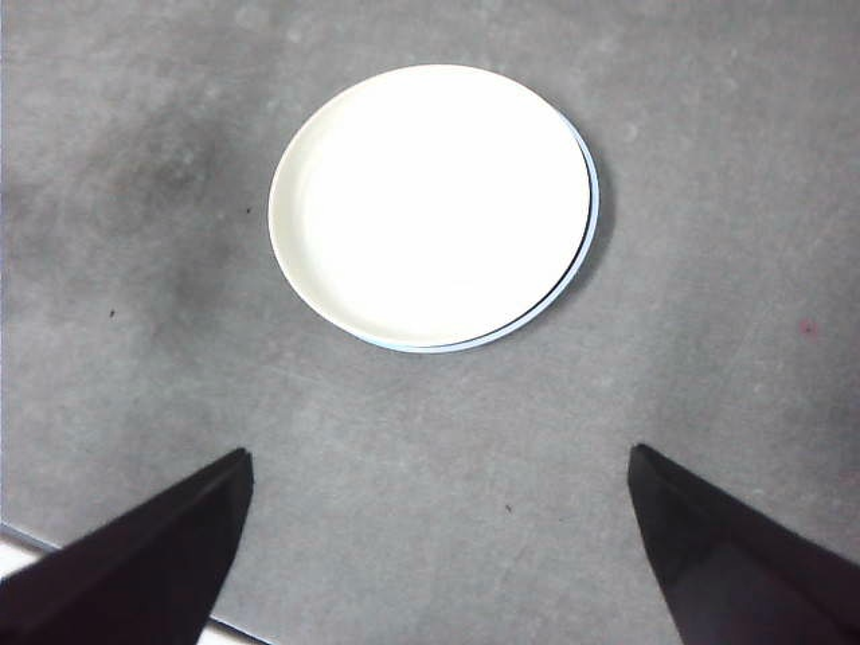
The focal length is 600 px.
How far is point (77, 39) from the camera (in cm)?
56.7
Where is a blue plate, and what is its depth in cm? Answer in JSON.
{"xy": [590, 229], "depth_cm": 36.4}
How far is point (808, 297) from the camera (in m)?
0.346
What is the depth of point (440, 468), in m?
0.352
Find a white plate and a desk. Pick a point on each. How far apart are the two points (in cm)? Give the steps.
White plate: at (430, 202), depth ≈ 41.7 cm
Desk: at (444, 445), depth ≈ 35.7 cm
Difference in the image plane ≈ 15.6 cm
Depth difference = 41.7 − 35.7 = 6.0 cm
Distance = √(difference in the image plane² + depth difference²) = √(15.6² + 6.0²) = 16.7 cm
